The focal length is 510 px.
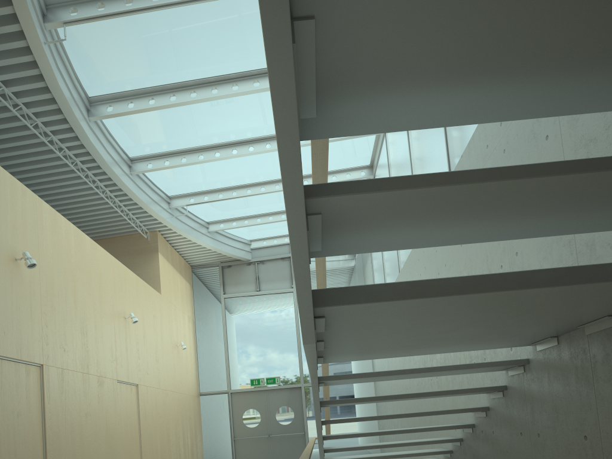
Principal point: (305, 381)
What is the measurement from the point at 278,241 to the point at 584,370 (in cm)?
1197

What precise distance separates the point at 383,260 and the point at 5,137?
668 centimetres

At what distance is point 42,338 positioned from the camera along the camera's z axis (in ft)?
19.6

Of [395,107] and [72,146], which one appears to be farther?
[72,146]

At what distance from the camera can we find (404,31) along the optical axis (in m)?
0.99

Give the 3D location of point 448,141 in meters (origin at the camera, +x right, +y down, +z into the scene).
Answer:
(1.46, -2.46, 5.21)

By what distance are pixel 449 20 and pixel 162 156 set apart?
905 cm

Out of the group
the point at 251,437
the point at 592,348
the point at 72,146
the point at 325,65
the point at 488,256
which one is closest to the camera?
the point at 325,65

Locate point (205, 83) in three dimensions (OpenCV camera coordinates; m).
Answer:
(-1.42, -4.21, 7.18)

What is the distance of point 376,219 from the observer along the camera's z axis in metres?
1.50

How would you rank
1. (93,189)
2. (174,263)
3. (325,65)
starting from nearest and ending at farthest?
(325,65), (93,189), (174,263)

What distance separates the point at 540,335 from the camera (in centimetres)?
306

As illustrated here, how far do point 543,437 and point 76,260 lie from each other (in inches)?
249

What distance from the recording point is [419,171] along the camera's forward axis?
6.56 meters

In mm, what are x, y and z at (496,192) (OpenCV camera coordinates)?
(520, -515, 1387)

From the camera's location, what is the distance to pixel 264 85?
7.17m

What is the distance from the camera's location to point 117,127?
25.9ft

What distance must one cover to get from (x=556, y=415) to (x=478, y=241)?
1.94m

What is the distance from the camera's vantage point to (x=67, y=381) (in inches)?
255

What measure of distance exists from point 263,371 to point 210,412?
5.87ft

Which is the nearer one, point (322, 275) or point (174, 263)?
point (322, 275)

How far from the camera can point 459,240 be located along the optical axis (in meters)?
1.75

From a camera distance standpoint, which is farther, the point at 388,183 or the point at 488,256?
the point at 488,256
